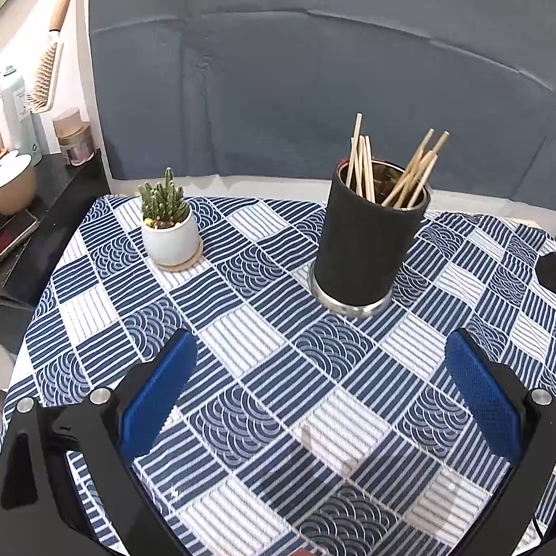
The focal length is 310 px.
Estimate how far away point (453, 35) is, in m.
0.401
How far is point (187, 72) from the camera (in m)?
0.412
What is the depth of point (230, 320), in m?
0.347
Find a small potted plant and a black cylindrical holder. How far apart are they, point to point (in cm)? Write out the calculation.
Small potted plant: pixel (171, 238), depth ≈ 34.6 cm
Black cylindrical holder: pixel (366, 238), depth ≈ 30.5 cm
Offset in the image plane ≈ 22.7 cm
Depth offset = 34.6 − 30.5 = 4.1 cm
Total distance = √(offset in the image plane² + depth offset²) = √(22.7² + 4.1²) = 23.1 cm
